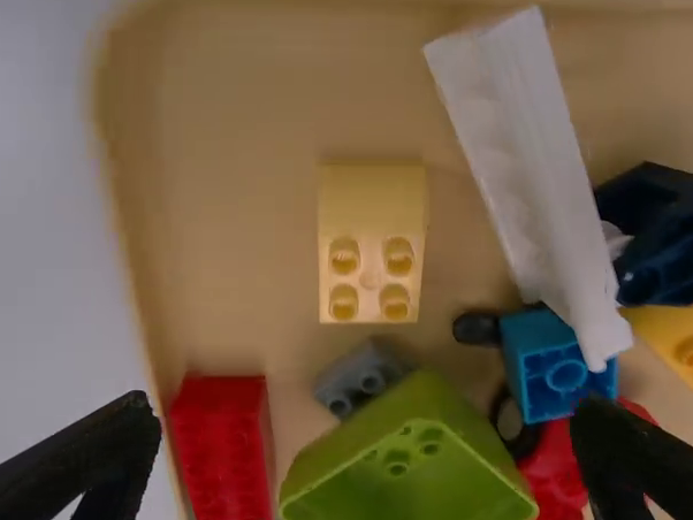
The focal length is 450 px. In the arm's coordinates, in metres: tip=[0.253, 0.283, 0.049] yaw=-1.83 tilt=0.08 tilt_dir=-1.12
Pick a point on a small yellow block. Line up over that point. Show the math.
Small yellow block: pixel (373, 205)
Where the gripper would land: (350, 304)
Offset right in the picture ≈ 0.008 m
Offset up in the picture ≈ 0.030 m
Picture right, in the arm's axes = (cos(yaw), sin(yaw)) = (cos(-1.83), sin(-1.83)) = (-0.256, -0.967)
Picture up, in the arm's axes = (-sin(yaw), cos(yaw)) = (0.967, -0.256)
Move = offset right × picture right + offset up × picture up = 0.008 × (-0.256, -0.967) + 0.030 × (0.967, -0.256) = (0.027, -0.015) m
New position = tip + move = (0.253, 0.283) + (0.027, -0.015) = (0.280, 0.268) m
Distance to move = √(0.027² + (-0.015)²) = 0.031 m
Lined up before the move (within 0.02 m)? 0.031 ≥ 0.02, so no
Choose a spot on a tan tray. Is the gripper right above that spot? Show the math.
Tan tray: pixel (231, 86)
Where the gripper would land: (350, 304)
Offset right in the picture ≈ -0.033 m
Offset up in the picture ≈ 0.064 m
Picture right, in the arm's axes = (cos(yaw), sin(yaw)) = (cos(-1.83), sin(-1.83)) = (-0.256, -0.967)
Picture up, in the arm's axes = (-sin(yaw), cos(yaw)) = (0.967, -0.256)
Move = offset right × picture right + offset up × picture up = -0.033 × (-0.256, -0.967) + 0.064 × (0.967, -0.256) = (0.070, 0.016) m
New position = tip + move = (0.253, 0.283) + (0.070, 0.016) = (0.323, 0.299) m
Distance to move = √(0.070² + 0.016²) = 0.072 m
Lined up (within 0.02 m)? 0.072 ≥ 0.02, so no
